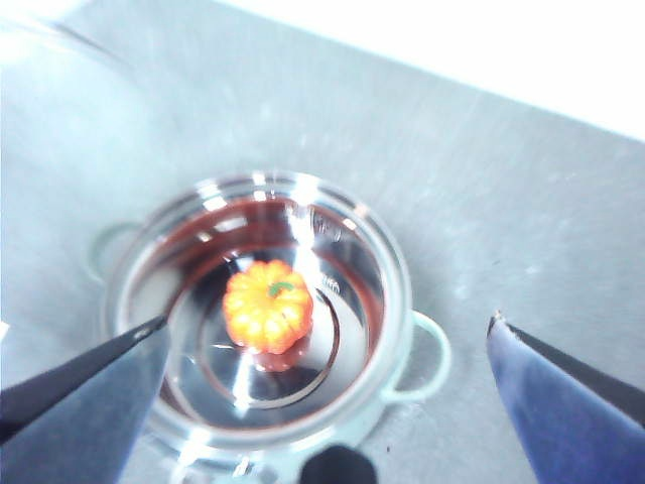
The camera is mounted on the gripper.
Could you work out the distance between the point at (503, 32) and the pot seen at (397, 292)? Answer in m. 0.454 meters
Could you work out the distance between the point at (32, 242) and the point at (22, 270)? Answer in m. 0.037 meters
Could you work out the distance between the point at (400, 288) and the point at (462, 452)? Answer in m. 0.178 meters
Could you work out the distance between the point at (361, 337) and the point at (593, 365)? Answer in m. 0.236 meters
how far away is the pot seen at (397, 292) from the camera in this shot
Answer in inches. 13.9 inches
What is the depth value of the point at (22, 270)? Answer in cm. 51.0 centimeters
